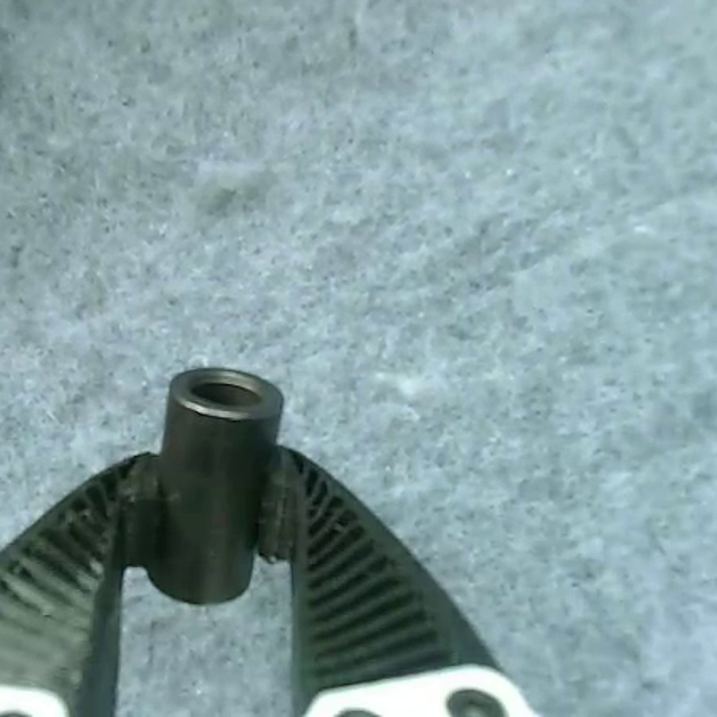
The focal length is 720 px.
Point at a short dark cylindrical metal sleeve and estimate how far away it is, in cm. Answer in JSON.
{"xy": [223, 415], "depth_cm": 10.7}
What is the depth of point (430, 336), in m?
0.147
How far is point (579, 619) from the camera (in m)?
0.138
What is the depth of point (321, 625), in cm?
8.7
